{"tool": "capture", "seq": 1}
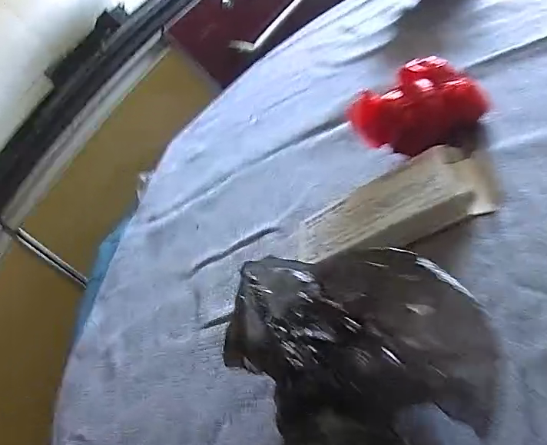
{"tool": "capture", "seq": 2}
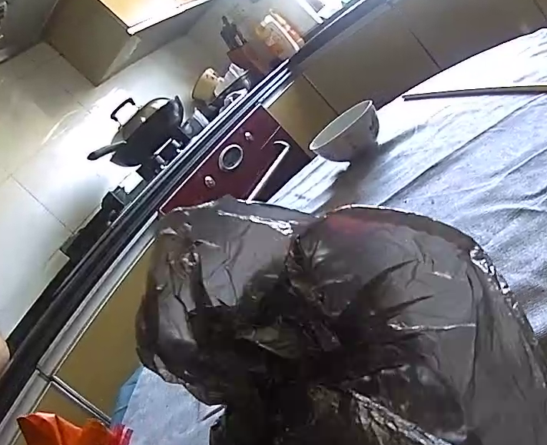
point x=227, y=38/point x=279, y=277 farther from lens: Point x=227, y=38
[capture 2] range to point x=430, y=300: 8.6 centimetres
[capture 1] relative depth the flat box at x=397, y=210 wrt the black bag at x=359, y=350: 9.5 centimetres
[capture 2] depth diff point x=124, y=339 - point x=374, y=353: 72.1 centimetres
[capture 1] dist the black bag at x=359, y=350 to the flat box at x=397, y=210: 11.3 centimetres
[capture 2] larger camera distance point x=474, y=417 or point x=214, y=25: Point x=214, y=25
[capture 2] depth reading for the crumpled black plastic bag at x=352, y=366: 8.3 centimetres
